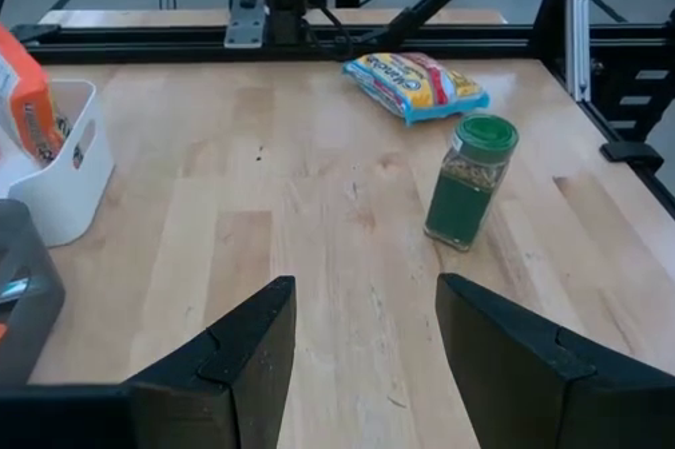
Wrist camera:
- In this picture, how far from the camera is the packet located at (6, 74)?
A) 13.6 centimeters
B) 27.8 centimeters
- B
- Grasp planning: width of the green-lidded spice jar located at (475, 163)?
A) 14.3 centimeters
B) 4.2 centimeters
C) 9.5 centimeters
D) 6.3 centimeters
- B
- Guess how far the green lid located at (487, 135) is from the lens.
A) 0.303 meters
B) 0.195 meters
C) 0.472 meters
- A
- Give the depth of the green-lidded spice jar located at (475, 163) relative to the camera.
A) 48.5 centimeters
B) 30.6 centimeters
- B
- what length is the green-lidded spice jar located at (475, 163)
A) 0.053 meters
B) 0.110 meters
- B
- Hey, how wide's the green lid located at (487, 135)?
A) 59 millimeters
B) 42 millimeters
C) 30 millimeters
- B
